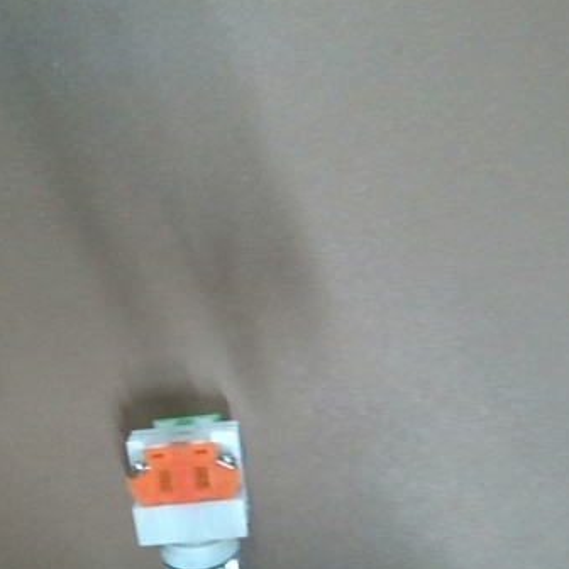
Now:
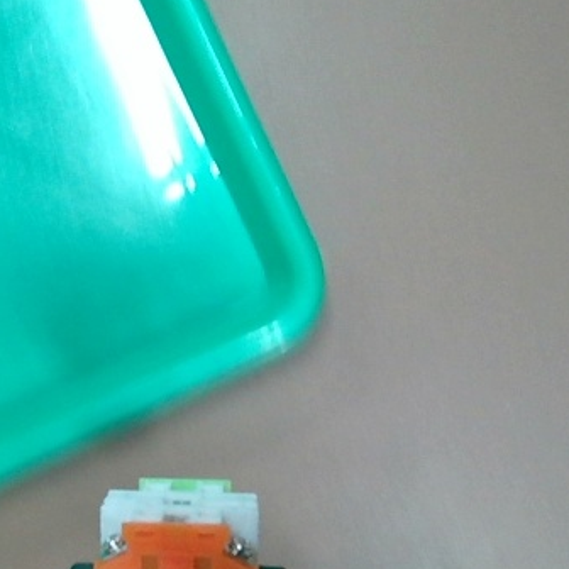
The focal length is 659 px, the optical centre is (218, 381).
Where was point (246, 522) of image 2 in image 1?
moved
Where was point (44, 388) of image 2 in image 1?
out of view
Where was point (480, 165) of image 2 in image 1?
out of view
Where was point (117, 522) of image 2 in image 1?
moved
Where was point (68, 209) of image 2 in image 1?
out of view
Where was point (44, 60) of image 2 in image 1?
out of view
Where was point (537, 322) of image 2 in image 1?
out of view
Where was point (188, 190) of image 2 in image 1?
out of view
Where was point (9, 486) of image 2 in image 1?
out of view
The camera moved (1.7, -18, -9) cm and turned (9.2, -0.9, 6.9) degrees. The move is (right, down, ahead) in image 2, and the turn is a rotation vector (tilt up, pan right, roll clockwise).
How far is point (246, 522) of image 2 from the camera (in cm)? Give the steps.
Match in image 1: it moved, so can't triangulate
Depth by eye ≈ 15.3 cm
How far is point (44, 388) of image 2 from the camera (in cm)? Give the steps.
Match in image 1: out of view, so can't triangulate
Depth by eye ≈ 28.9 cm
